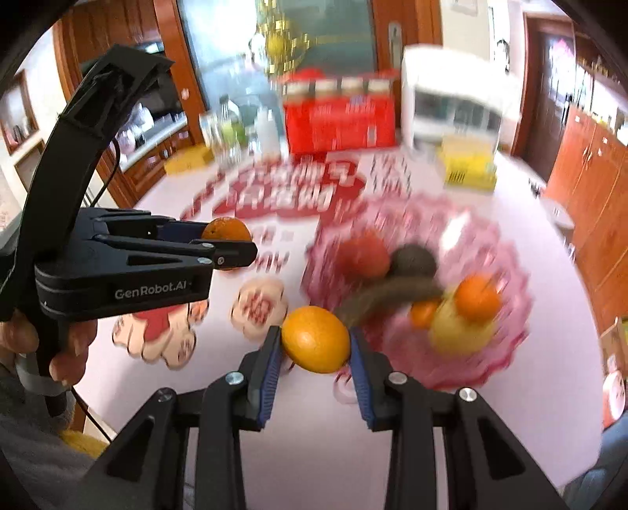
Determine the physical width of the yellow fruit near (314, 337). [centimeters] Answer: Looks like 3 centimeters.
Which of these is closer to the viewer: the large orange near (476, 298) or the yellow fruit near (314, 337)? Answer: Looks like the yellow fruit.
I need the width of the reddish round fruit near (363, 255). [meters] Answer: About 0.06 meters across.
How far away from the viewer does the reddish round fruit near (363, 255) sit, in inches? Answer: Close to 10 inches.
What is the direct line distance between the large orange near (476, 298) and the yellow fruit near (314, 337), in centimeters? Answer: I get 14 centimeters.
